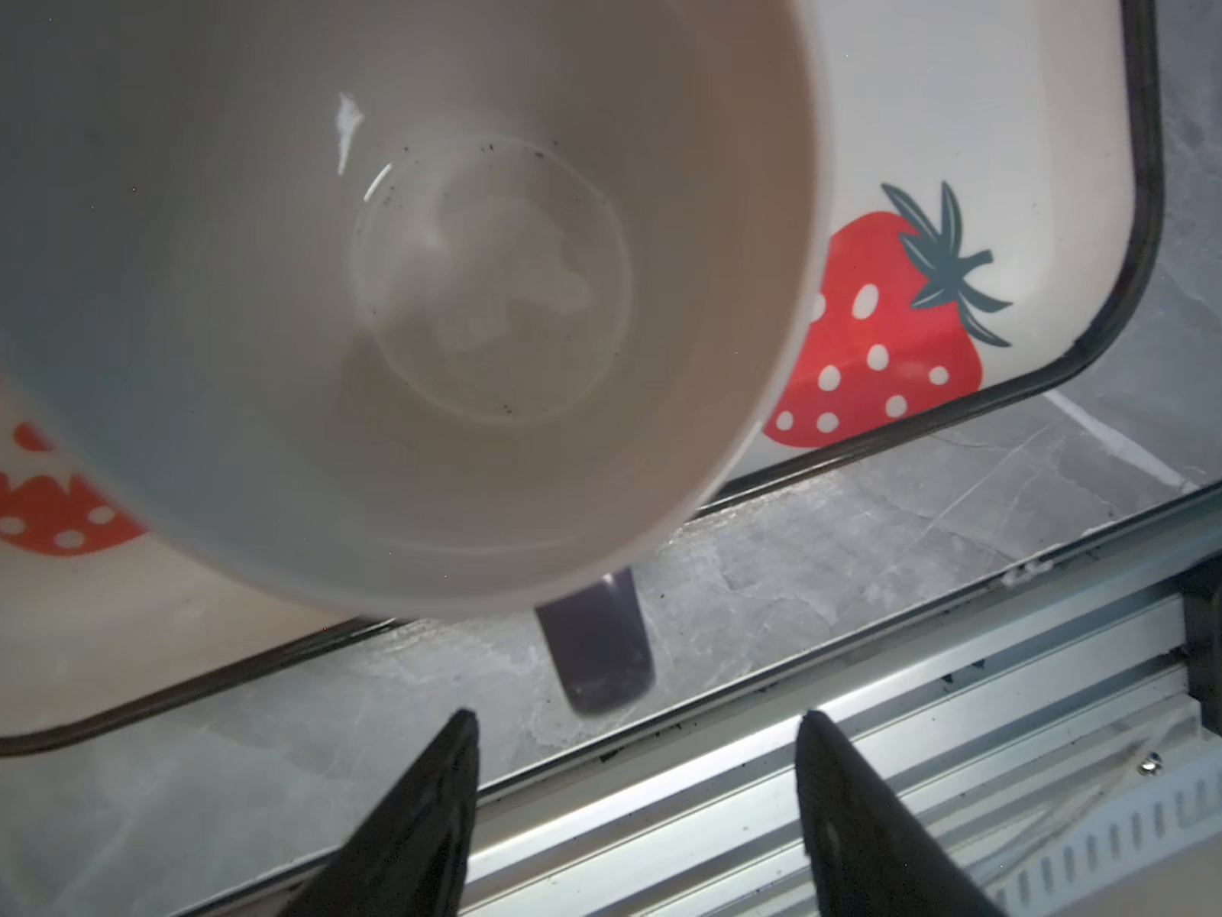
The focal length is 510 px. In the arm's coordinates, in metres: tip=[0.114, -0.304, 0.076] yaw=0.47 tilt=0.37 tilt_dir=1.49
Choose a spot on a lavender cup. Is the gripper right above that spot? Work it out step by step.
Lavender cup: pixel (369, 302)
Going straight down, the gripper lands at: (594, 594)
Gap right in the picture ~ -0.053 m
Gap up in the picture ~ 0.079 m
Picture right, in the arm's axes = (cos(yaw), sin(yaw)) = (cos(0.47), sin(0.47)) = (0.892, 0.453)
Picture up, in the arm's axes = (-sin(yaw), cos(yaw)) = (-0.453, 0.892)
Move = gap right * picture right + gap up * picture up = -0.053 * (0.892, 0.453) + 0.079 * (-0.453, 0.892) = (-0.083, 0.046) m
New position = tip + move = (0.114, -0.304) + (-0.083, 0.046) = (0.031, -0.258) m
Distance to move = sqrt((-0.083)**2 + 0.046**2) = 0.095 m
Lined up (within 0.02 m)? 0.095 >= 0.02, so no
